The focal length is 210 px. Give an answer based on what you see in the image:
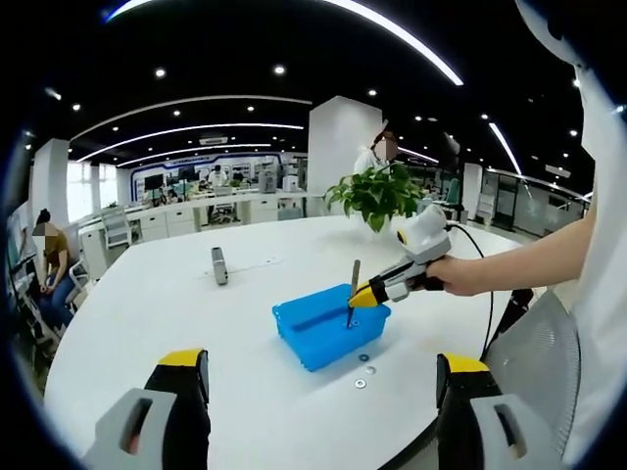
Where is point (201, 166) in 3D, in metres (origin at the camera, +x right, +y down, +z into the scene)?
(-3.718, -2.590, 4.978)

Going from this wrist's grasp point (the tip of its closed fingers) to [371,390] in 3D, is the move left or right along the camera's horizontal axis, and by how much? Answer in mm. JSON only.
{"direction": "right", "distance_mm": 59}

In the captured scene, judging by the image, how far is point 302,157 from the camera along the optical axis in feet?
17.794

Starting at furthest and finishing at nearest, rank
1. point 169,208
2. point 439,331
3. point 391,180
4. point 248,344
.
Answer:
point 169,208 > point 391,180 > point 439,331 > point 248,344

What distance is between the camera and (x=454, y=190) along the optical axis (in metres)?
1.751

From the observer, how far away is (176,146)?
13.698 ft

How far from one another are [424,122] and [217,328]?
4.672 metres

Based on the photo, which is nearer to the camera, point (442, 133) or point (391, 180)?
point (391, 180)

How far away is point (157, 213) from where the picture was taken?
1876 mm

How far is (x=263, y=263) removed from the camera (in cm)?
61.1

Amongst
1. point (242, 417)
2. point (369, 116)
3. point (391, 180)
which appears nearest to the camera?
point (242, 417)

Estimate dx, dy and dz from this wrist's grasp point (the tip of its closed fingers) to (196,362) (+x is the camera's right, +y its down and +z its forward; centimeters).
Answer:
(-6.8, -0.4, -3.8)

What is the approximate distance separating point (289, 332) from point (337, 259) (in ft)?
1.346

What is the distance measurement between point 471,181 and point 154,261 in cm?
613.0

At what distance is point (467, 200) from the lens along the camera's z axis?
446.9 cm

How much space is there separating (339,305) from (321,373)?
0.525 ft

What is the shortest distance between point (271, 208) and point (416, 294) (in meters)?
2.579

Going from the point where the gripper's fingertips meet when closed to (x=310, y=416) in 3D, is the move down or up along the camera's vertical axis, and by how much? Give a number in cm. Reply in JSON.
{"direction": "down", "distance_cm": 13.7}

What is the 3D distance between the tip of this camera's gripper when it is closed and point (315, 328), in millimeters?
246

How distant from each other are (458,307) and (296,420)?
415mm

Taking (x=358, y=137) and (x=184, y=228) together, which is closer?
(x=184, y=228)

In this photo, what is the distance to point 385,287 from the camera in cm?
29.2

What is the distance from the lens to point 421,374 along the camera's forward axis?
0.247 m

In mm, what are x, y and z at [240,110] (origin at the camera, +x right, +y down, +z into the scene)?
(-1874, -3158, 3461)

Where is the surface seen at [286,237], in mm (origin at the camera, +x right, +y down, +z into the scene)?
(-169, -69, 882)

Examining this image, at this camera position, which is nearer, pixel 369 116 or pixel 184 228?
pixel 184 228

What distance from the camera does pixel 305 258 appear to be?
660mm
